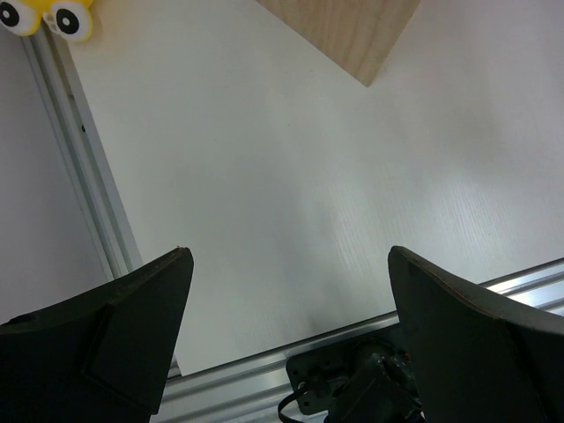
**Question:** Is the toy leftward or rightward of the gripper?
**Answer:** Left

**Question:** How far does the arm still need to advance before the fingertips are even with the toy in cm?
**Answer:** 30.5 centimeters

